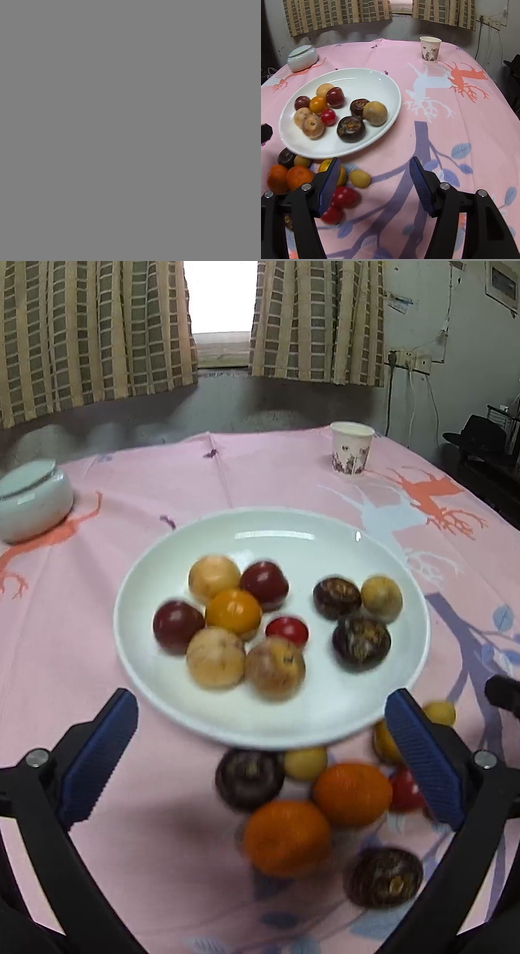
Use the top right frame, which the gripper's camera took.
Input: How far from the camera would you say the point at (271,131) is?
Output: Approximately 10.2 cm.
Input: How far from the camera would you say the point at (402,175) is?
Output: Approximately 18.7 cm.
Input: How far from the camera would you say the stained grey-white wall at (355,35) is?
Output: Approximately 90.3 cm.
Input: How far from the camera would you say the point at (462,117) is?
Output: Approximately 24.9 cm.
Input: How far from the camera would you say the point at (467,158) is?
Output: Approximately 19.7 cm.
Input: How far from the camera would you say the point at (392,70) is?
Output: Approximately 37.5 cm.
